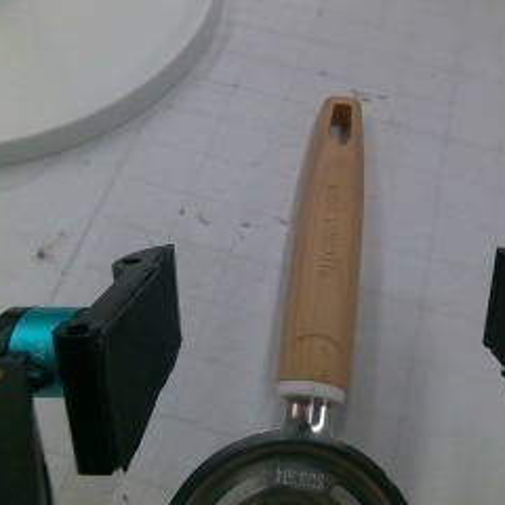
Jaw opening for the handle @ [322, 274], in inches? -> A grasp on the handle @ [322, 274] requires a jaw opening of about 0.9 inches.
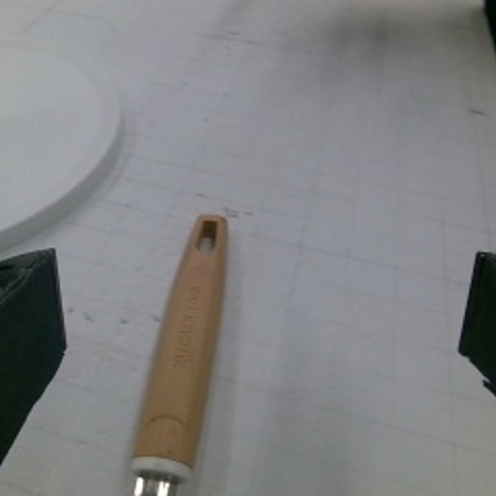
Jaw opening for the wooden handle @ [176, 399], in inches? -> A grasp on the wooden handle @ [176, 399] requires a jaw opening of about 0.8 inches.
